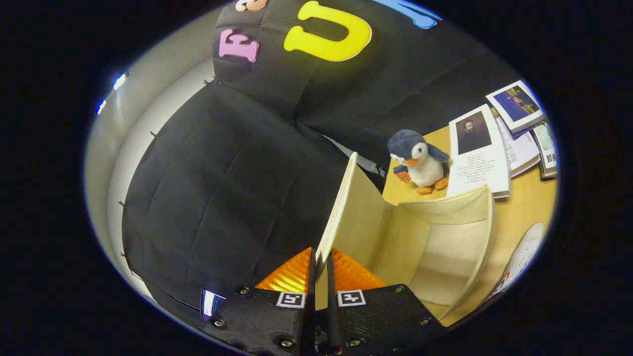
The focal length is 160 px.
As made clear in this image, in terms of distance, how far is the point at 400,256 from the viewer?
0.956ft

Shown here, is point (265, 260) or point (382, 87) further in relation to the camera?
point (265, 260)

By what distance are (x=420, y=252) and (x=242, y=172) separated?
87.2 cm

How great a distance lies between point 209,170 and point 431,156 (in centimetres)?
97.2

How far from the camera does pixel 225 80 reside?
0.765m

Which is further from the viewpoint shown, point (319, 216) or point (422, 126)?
point (319, 216)

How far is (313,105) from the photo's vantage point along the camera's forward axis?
79.8 cm

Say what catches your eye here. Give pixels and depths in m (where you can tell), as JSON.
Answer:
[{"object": "storage box", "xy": [444, 246], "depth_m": 0.291}, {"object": "plush penguin", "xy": [419, 162], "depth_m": 0.365}, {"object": "wooden table", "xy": [523, 202]}, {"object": "white shoe", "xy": [521, 259]}]

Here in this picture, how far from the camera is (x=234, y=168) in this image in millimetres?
784

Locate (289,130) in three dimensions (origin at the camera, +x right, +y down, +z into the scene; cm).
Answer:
(-19.9, -37.8, 93.8)

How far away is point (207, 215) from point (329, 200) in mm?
704

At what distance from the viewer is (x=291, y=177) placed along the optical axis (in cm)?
90.1

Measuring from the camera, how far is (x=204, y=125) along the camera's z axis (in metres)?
0.737

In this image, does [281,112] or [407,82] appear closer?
[407,82]

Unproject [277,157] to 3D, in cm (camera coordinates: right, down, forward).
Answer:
(-25.4, -17.2, 88.8)

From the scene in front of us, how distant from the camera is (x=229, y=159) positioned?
779mm

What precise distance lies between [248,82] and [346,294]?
1155 millimetres

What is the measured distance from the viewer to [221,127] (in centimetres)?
78.0
